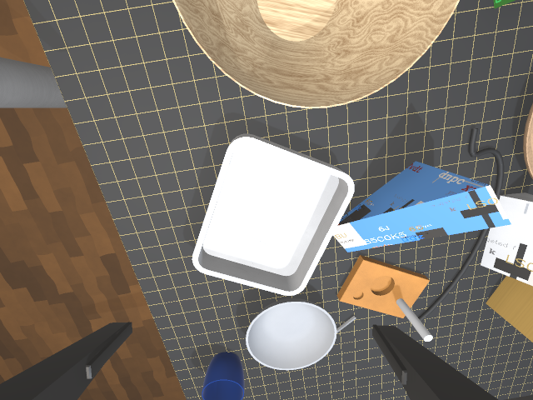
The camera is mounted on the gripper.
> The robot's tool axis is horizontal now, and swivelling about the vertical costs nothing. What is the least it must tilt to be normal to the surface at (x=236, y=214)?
Around 90°
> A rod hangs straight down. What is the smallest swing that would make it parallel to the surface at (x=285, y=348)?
Around 48°
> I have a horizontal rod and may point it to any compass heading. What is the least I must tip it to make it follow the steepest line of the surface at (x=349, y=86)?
Around 60°
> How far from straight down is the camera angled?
Around 21°
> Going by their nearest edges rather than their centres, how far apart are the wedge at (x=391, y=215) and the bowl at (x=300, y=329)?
Around 8 centimeters
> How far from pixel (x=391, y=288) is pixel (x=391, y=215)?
Around 14 centimeters
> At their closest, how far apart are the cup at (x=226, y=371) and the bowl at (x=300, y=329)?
Around 3 centimeters
